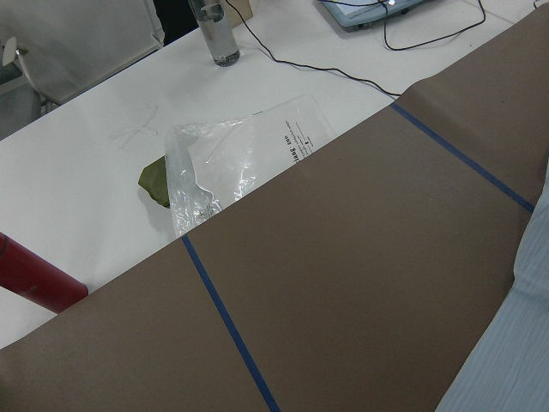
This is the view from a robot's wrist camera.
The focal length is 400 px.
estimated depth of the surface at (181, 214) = 70.7 cm
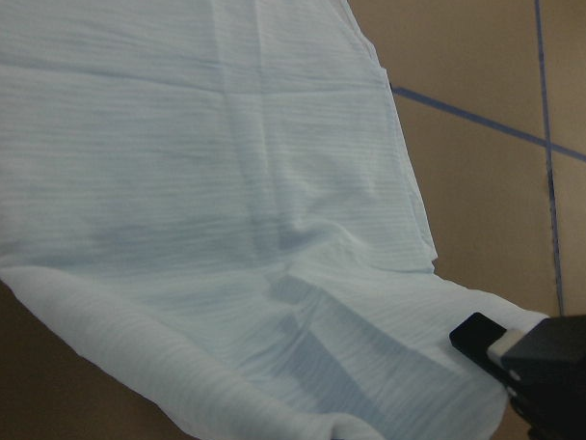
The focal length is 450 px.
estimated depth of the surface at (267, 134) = 39.7 cm
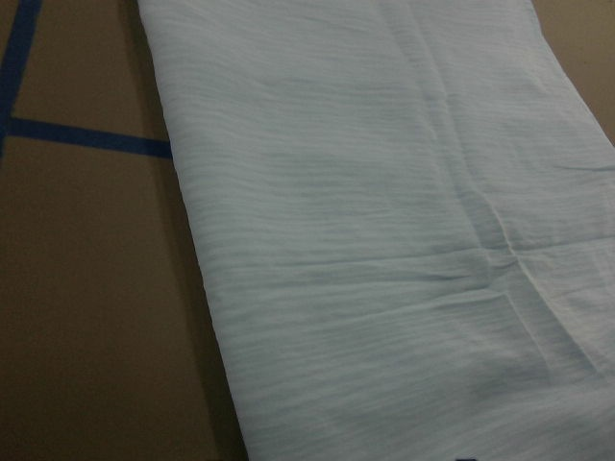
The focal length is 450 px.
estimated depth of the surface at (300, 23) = 29.4 cm
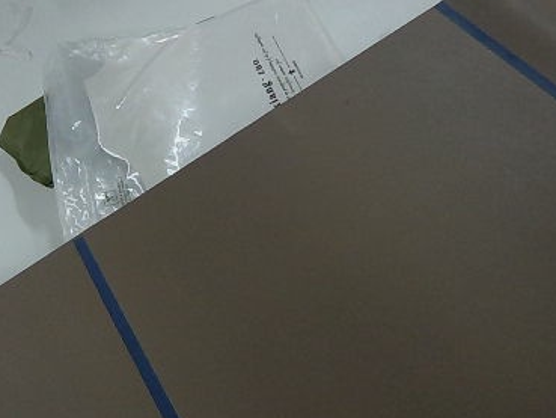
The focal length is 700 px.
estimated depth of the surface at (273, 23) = 84.1 cm
